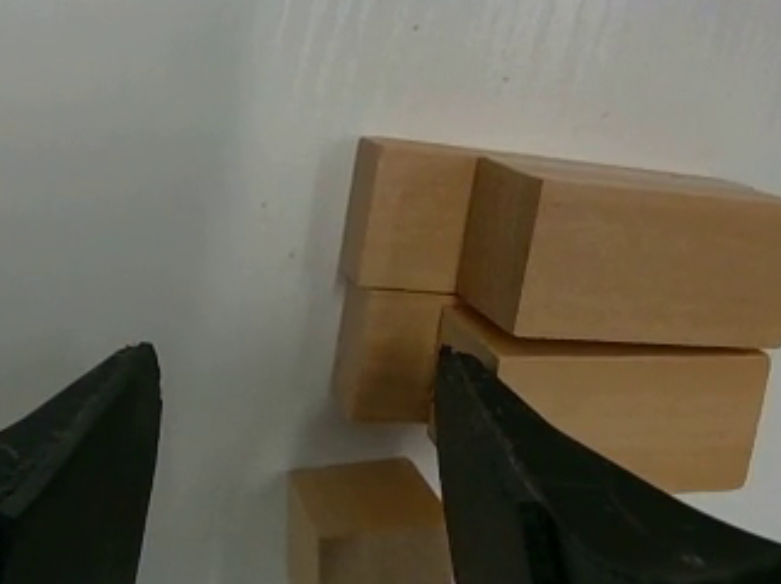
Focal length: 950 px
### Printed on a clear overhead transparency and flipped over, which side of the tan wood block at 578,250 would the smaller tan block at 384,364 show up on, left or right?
right

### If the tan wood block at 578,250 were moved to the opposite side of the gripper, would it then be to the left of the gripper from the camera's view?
yes

